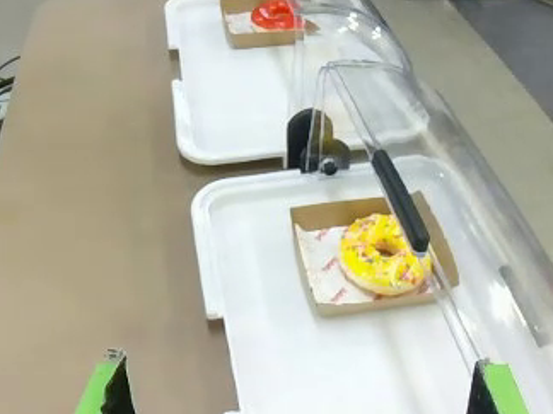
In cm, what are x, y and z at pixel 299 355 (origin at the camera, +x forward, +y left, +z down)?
(54.7, -2.1, 13.3)

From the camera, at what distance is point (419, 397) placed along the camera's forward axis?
0.513 metres

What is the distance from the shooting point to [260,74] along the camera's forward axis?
0.874 meters

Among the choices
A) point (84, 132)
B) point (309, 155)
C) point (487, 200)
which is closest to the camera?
point (487, 200)

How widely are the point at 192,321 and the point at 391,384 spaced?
195 mm

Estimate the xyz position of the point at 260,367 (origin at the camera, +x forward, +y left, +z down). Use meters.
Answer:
(0.537, 0.014, 0.142)

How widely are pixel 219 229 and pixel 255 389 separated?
194mm

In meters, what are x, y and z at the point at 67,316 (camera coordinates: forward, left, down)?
(0.582, 0.206, 0.108)

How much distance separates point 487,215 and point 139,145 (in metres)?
0.471

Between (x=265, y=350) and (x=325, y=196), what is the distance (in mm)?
202

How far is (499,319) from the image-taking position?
14.29 inches

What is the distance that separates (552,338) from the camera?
35.7 cm

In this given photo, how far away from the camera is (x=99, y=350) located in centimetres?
55.4

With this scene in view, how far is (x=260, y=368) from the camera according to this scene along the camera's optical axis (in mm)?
535

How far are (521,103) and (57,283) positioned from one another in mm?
2197

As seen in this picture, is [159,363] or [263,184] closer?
[159,363]

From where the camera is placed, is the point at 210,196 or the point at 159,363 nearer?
the point at 159,363

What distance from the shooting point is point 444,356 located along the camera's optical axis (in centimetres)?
54.2

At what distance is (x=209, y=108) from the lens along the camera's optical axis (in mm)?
818

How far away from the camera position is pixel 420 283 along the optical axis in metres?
0.581

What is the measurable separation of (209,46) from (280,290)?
48.2cm

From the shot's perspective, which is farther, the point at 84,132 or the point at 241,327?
the point at 84,132

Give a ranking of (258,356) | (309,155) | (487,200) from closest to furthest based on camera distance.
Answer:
1. (487,200)
2. (258,356)
3. (309,155)
